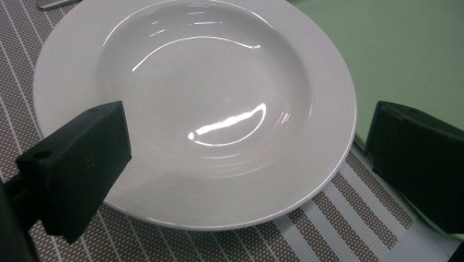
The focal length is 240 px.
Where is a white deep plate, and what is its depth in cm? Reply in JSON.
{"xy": [190, 103], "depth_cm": 18.0}
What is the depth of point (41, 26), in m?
0.20
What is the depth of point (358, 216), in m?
0.17
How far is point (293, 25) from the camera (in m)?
0.20
